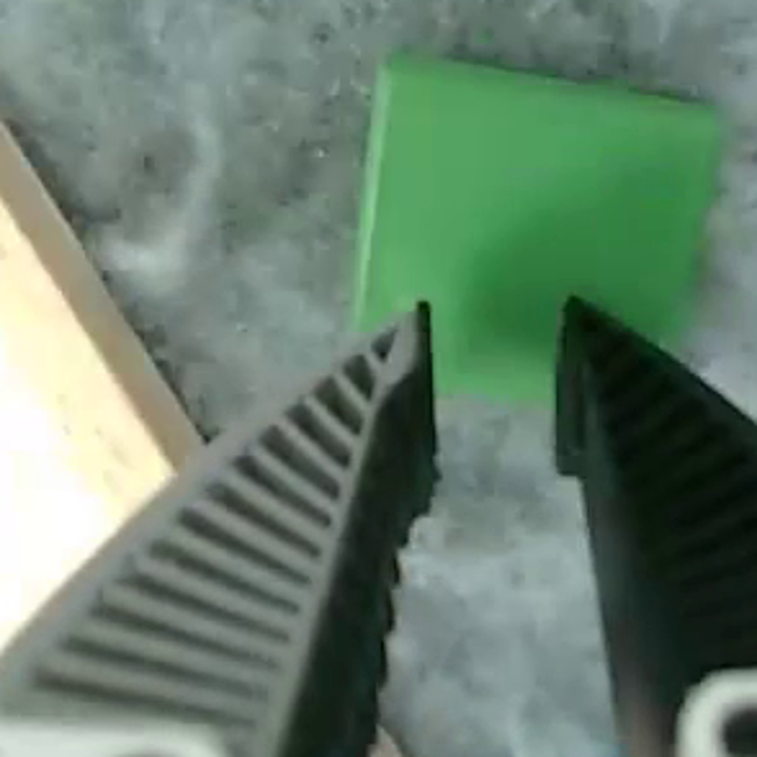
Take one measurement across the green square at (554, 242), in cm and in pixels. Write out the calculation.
True size ≈ 3.5 cm
Edge pixels: (360, 215), (697, 263)
Size in the image = √((697 − 360)² + (263 − 215)²) = 340 px
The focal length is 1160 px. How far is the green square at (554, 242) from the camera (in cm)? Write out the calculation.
Depth = focal length × true size ÷ size in the image = 1160 × 3.5 ÷ 340 = 11.9 cm
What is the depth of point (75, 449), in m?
0.13
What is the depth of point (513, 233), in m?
0.12
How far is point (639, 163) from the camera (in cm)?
11.8
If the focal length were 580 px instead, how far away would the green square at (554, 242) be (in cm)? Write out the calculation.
Depth = focal length × true size ÷ size in the image = 580 × 3.5 ÷ 340 = 6.0 cm
